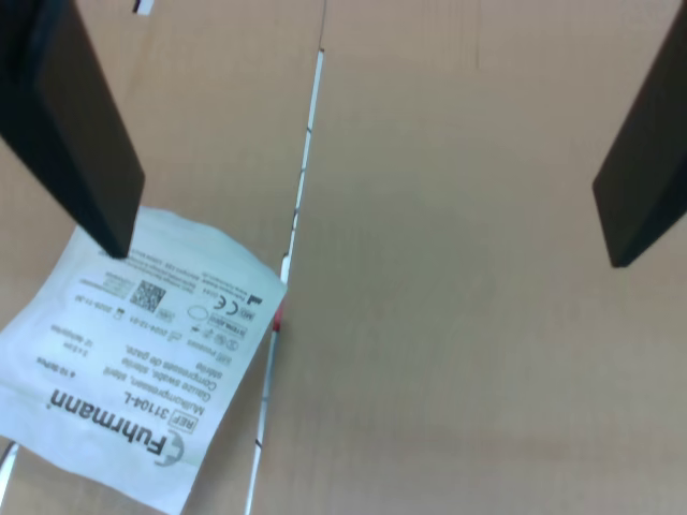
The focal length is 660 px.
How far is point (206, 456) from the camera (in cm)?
21.8
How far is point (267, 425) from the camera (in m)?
0.224
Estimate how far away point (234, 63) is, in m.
0.290
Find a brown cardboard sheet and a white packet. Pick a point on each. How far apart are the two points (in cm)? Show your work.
Brown cardboard sheet: pixel (470, 365), depth ≈ 24.2 cm
White packet: pixel (125, 359), depth ≈ 19.3 cm
Difference across the image ≈ 11.0 cm
Depth difference = 24.2 - 19.3 = 4.9 cm
Total distance = sqrt(difference across the image^2 + depth difference^2) = sqrt(11.0^2 + 4.9^2) = 12.0 cm
